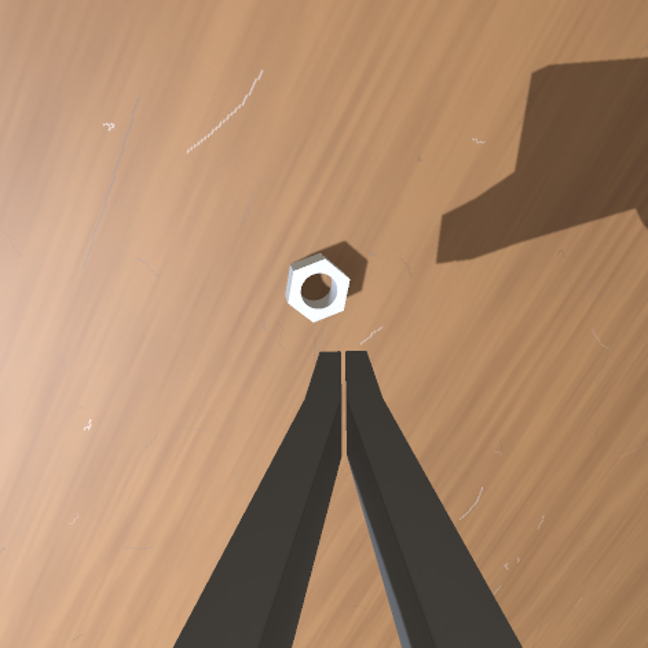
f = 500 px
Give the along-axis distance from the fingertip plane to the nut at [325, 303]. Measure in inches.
1.7 inches.
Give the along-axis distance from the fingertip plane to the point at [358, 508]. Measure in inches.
1.7 inches.
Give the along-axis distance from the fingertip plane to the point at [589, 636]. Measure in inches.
2.1 inches.
